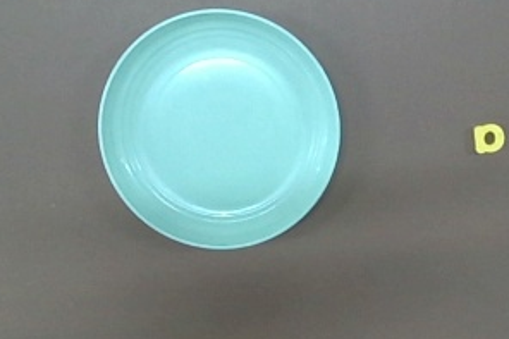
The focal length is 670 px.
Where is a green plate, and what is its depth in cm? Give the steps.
Location: (219, 114)
Edge pixels: (133, 43), (305, 215)
Size in the image = sqrt((305 - 133)**2 + (215 - 43)**2) = 243 px
Real size ~ 19.9 cm
Distance = focal length * real size / size in the image = 670 * 19.9 / 243 = 54.9 cm
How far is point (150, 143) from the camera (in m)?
0.565
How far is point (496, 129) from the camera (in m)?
0.569
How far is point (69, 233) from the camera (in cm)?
58.6
